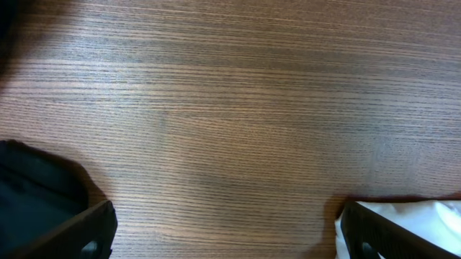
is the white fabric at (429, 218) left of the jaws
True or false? False
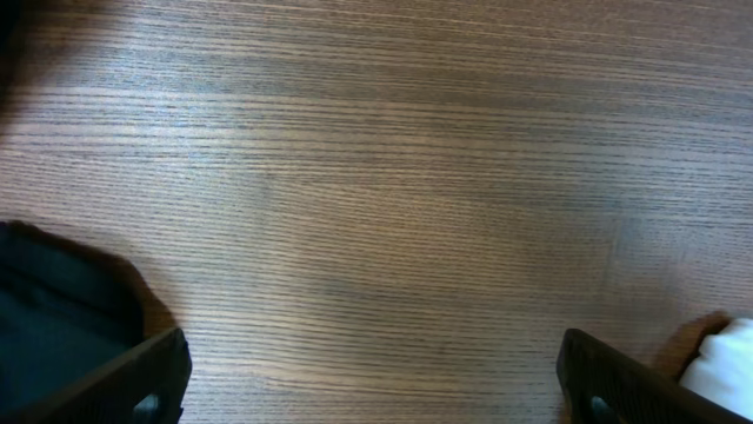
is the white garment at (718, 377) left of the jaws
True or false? False
